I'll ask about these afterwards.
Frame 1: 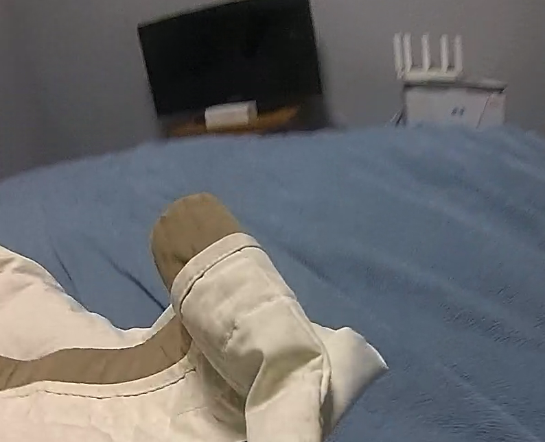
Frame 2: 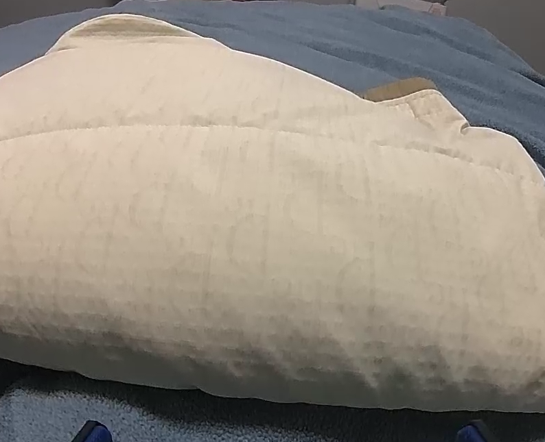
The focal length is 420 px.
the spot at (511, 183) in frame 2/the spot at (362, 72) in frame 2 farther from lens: The spot at (362, 72) in frame 2.
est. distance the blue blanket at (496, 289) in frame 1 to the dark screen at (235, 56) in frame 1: 59 in.
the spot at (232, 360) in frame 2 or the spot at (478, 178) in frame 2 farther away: The spot at (478, 178) in frame 2.
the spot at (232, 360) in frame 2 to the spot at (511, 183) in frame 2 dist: 7 in.
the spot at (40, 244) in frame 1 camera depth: 27 in.
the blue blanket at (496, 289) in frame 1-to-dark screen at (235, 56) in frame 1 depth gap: 50 in.
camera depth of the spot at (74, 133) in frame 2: 7 in.
